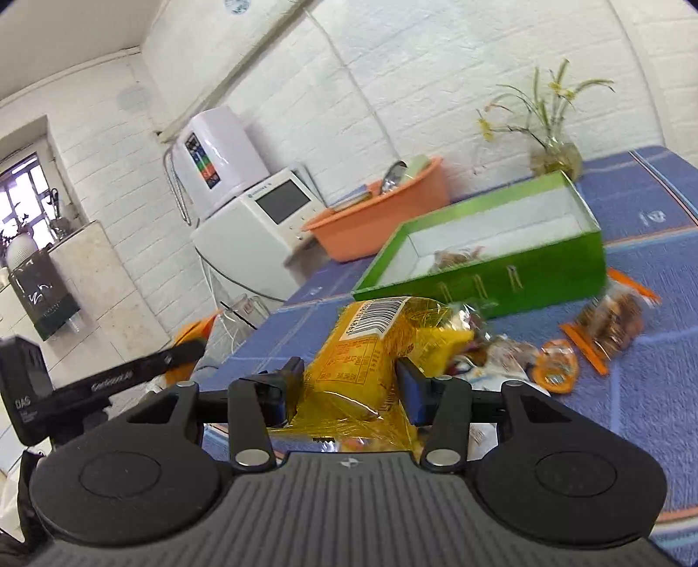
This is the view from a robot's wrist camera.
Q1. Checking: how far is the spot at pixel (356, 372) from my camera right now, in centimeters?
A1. approx. 12.2cm

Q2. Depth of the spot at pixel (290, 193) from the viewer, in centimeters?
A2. approx. 93.3cm

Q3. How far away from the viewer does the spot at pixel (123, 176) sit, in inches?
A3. approx. 38.1in

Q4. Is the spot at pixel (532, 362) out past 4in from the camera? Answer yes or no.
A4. yes

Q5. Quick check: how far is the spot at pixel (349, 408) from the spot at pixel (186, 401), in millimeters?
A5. approx. 63mm

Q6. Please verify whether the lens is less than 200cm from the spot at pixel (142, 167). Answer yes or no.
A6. yes

